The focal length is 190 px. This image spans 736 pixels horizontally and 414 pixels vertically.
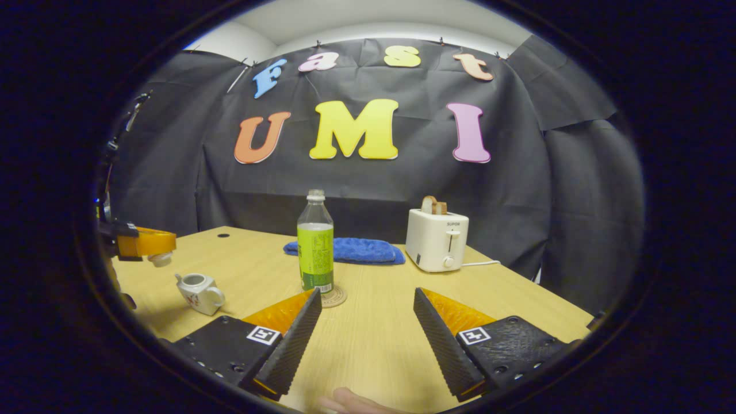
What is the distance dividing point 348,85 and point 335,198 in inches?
24.94

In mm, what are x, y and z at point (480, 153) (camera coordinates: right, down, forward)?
(433, -257, 593)

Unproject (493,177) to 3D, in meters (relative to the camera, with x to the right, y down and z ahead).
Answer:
(0.487, -0.154, 0.597)

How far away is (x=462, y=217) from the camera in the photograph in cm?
40.6

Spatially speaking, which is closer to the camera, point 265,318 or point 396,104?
point 265,318

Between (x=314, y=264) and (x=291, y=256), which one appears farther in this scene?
(x=291, y=256)

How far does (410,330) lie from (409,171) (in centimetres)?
57.7

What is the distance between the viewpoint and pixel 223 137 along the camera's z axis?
77.1 cm

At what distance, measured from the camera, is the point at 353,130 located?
0.68 meters

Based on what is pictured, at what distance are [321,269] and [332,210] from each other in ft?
1.44

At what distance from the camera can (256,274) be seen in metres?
0.35

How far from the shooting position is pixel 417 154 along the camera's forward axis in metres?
0.65

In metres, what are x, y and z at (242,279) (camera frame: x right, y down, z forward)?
(-0.287, 0.175, 0.316)

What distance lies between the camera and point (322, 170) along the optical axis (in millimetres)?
696

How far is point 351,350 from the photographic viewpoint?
17.3cm

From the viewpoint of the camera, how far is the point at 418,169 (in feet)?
2.12

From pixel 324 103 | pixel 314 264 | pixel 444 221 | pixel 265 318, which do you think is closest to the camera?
pixel 265 318

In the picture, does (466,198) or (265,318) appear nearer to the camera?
(265,318)

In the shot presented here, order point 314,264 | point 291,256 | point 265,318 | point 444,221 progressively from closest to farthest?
point 265,318 < point 314,264 < point 444,221 < point 291,256

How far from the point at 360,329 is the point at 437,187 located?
0.58m

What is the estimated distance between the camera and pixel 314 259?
0.28 meters

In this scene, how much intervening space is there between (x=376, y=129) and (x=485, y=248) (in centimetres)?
69.9

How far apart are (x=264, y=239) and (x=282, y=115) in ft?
2.21
